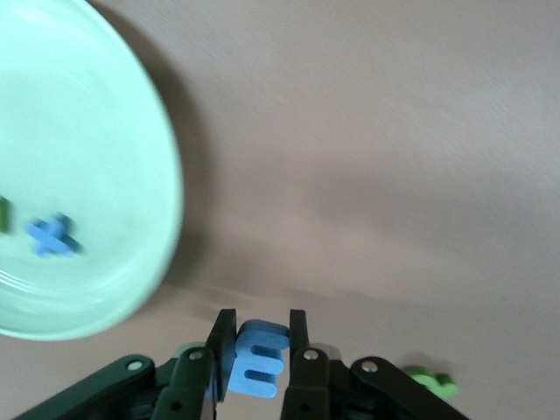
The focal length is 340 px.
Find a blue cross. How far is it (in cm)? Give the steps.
Pixel: (49, 232)
Edges: (46, 219), (56, 253)
Size in pixels = √((56 - 46)² + (253 - 219)²) = 35 px
Physical size ≈ 2.1 cm
Distance = focal length · physical size / size in pixels = 340 · 2.1 / 35 = 20.4 cm
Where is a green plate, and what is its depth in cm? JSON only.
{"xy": [88, 148], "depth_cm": 18.8}
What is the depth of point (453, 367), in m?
0.211
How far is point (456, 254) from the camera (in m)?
0.190
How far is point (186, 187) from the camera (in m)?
0.193
